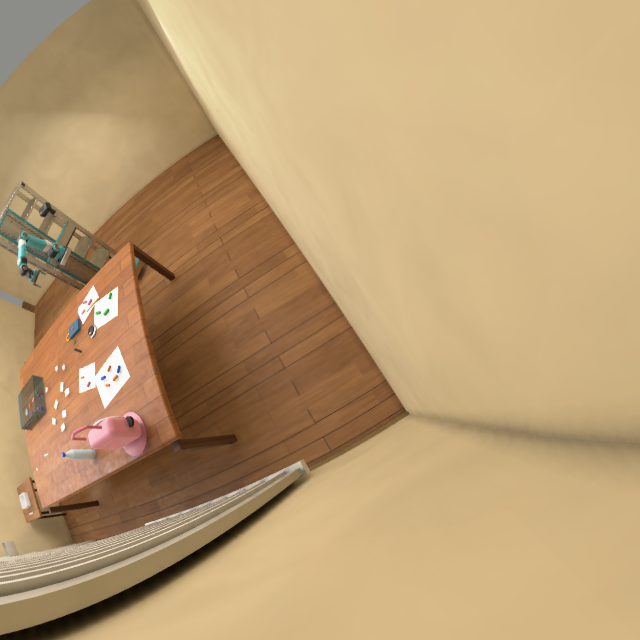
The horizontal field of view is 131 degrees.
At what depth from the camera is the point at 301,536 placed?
40.0cm

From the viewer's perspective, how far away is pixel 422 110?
15.5 cm

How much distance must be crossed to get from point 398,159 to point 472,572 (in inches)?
13.71

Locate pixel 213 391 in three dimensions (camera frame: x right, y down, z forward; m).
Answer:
(-0.824, 0.553, 2.017)

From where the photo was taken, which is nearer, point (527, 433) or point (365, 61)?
point (365, 61)

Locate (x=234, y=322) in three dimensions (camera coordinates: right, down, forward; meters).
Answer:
(-0.679, 0.020, 2.159)

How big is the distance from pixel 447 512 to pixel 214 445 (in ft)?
5.522

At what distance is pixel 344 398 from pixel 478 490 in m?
1.617

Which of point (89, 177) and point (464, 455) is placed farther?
point (89, 177)

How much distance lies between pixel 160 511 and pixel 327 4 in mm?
2910

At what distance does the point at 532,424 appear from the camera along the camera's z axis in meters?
0.246

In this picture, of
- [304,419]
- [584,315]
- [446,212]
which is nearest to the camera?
[584,315]

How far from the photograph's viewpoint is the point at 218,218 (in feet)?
8.441

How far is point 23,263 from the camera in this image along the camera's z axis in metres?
1.190

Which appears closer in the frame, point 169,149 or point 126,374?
point 126,374

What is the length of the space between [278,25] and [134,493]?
121.63 inches

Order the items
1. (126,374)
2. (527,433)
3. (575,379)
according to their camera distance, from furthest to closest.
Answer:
(126,374) > (527,433) > (575,379)

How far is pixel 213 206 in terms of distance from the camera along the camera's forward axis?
2653 mm

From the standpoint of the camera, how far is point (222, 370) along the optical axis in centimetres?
205.4

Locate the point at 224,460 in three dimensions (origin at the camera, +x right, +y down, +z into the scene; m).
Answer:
(-0.713, 1.049, 1.831)

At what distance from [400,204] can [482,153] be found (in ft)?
0.511

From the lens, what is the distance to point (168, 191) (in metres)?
2.979

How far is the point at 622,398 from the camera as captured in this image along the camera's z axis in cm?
10.3
